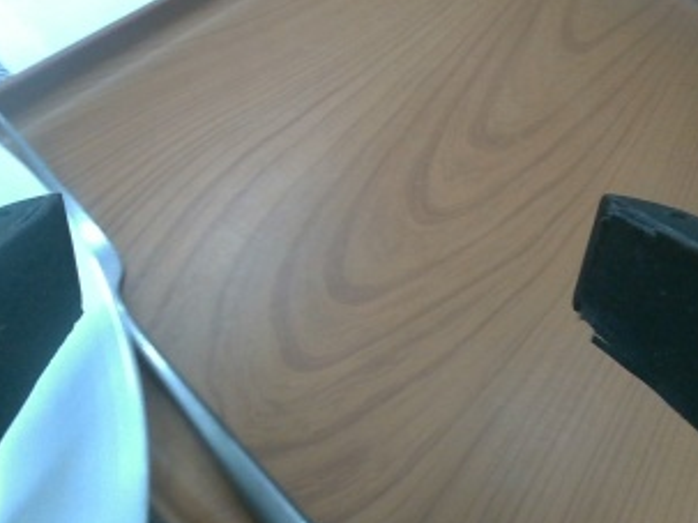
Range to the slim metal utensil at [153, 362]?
134 millimeters
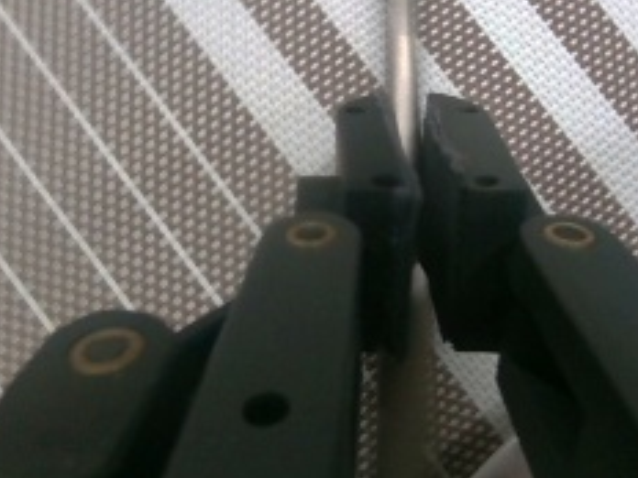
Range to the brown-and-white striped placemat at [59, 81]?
111 millimeters
